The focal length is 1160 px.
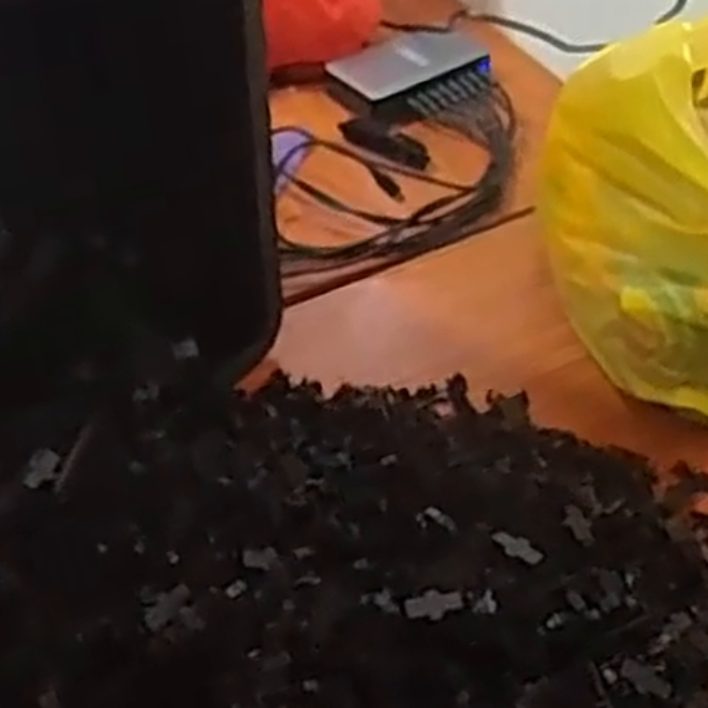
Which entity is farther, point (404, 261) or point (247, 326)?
point (404, 261)

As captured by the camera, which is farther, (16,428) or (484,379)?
(484,379)

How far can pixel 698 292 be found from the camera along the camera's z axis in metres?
0.652

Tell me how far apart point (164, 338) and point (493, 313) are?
22.6 centimetres

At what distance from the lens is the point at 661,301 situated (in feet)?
2.172

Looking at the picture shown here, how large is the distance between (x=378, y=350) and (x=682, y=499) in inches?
10.29

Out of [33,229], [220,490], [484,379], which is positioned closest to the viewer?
[220,490]

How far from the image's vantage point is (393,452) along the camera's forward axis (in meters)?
0.638

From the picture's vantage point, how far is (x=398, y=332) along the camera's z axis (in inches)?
32.68

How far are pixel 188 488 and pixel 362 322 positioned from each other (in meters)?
0.252

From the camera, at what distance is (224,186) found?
69.1 cm

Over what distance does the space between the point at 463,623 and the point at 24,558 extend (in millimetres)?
228

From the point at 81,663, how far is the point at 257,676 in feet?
0.269

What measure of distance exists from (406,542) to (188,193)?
0.262m

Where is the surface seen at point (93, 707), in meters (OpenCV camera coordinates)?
(-0.116, 0.159, 0.540)

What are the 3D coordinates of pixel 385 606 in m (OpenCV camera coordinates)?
(0.015, 0.114, 0.528)

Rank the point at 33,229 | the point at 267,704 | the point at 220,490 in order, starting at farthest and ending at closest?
the point at 33,229 → the point at 220,490 → the point at 267,704

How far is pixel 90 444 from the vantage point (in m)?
0.669

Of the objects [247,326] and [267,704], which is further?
[247,326]

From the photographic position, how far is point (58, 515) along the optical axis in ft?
2.055

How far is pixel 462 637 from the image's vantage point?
1.756ft

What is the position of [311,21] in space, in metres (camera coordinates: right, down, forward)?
(-0.034, -0.279, 0.981)

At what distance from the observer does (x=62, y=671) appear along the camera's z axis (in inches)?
21.52
